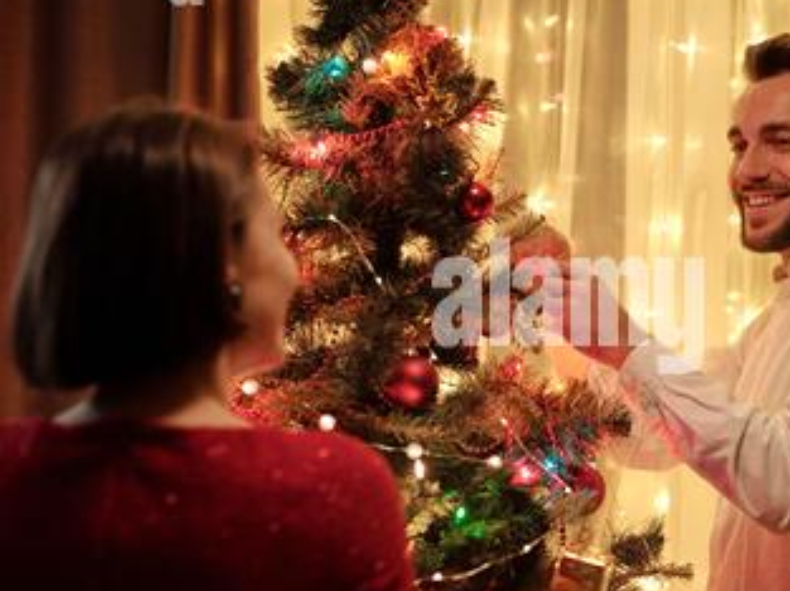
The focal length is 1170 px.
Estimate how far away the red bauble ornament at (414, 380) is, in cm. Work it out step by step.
Endpoints: (411, 356), (411, 411)
True size ≈ 7.4 cm
Size in pixels = 411 - 356 = 55 px
Distance = focal length · true size / size in pixels = 1170 · 7.4 / 55 = 157.4 cm
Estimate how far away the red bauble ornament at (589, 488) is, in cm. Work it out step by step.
Endpoints: (576, 465), (599, 508)
True size ≈ 7.1 cm
Size in pixels = √((599 - 576)² + (508 - 465)²) = 49 px
Distance = focal length · true size / size in pixels = 1170 · 7.1 / 49 = 169.5 cm
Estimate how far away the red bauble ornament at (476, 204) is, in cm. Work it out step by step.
Endpoints: (476, 181), (476, 221)
True size ≈ 5.6 cm
Size in pixels = 221 - 181 = 40 px
Distance = focal length · true size / size in pixels = 1170 · 5.6 / 40 = 163.8 cm
